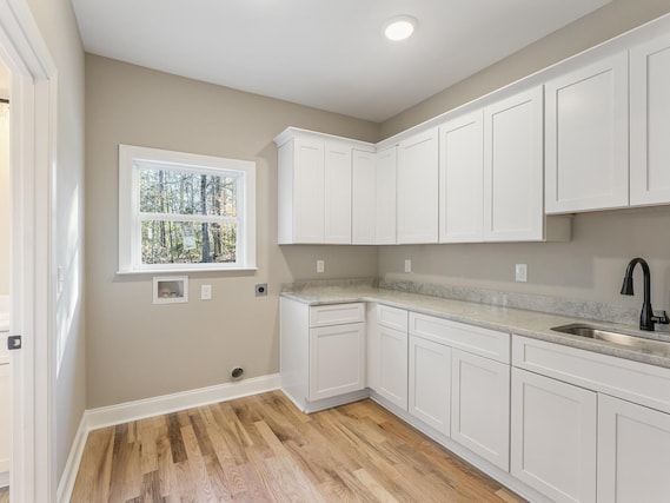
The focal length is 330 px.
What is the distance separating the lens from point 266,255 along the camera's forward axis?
3.14m

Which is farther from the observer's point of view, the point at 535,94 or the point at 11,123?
the point at 535,94

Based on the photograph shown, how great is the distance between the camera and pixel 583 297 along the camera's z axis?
213cm

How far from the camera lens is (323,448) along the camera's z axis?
224 centimetres

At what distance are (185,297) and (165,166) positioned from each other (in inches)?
43.8

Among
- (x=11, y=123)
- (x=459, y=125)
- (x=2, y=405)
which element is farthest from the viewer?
(x=459, y=125)

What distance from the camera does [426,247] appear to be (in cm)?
323

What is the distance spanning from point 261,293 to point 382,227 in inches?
52.4

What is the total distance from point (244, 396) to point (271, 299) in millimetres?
891

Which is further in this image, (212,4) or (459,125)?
(459,125)

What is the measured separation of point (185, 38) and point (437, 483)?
10.7ft

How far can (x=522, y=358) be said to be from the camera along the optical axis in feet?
5.97

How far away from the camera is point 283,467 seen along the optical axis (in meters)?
2.03

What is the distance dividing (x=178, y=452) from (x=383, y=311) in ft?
5.78

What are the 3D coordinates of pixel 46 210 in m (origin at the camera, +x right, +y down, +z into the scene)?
(-1.29, -0.18, 1.43)

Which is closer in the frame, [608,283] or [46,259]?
[46,259]

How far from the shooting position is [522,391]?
1814 mm

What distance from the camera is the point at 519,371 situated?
1.83 m

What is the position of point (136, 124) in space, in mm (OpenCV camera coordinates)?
(-1585, -1009, 2572)

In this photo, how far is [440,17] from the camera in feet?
7.00

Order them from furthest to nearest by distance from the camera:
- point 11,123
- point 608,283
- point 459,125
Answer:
point 459,125 > point 608,283 > point 11,123

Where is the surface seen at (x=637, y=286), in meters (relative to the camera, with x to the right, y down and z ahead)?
(1.66, 0.20, 1.92)

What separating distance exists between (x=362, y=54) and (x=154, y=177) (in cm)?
194
